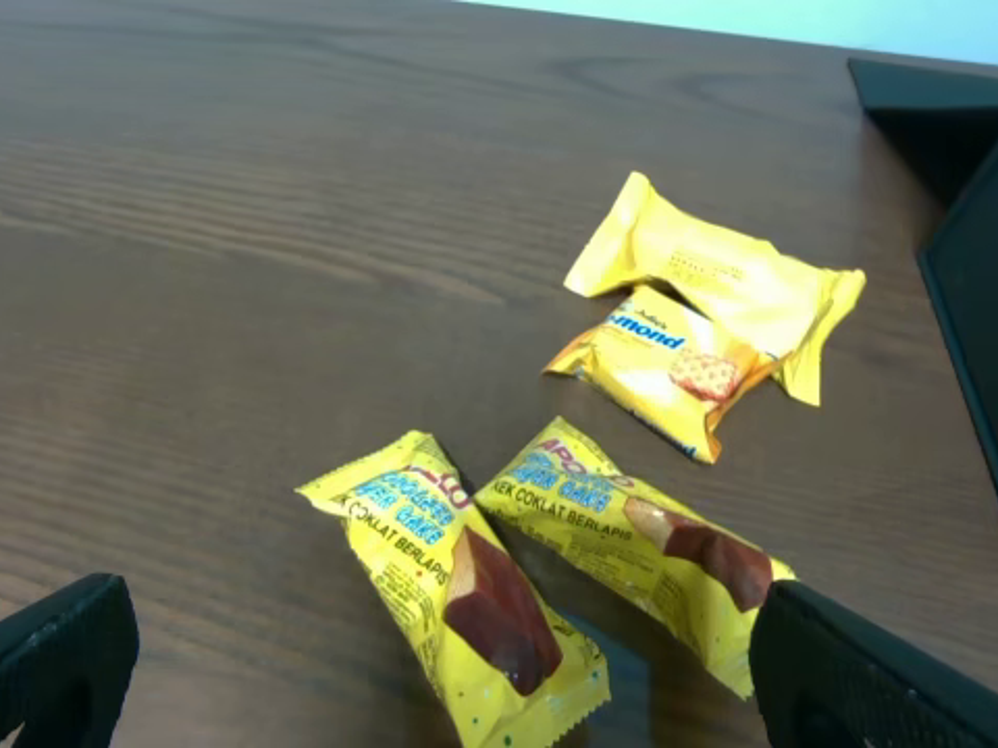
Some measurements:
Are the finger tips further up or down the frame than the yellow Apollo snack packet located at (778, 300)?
down

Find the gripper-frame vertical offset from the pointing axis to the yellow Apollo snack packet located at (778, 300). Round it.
down by 1 inch

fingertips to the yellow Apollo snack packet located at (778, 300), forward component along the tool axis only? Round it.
approx. 8 inches

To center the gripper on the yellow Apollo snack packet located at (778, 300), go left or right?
right

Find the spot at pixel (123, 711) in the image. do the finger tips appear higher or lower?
higher

